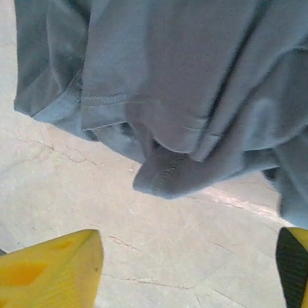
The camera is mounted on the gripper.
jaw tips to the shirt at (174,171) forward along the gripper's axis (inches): 3
